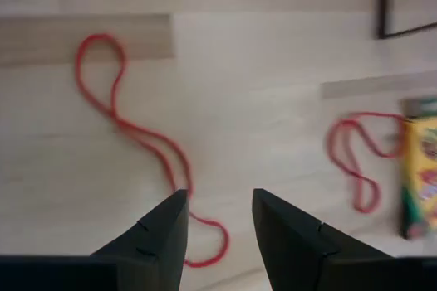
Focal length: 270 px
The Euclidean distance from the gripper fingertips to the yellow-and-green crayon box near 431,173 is 0.20m.
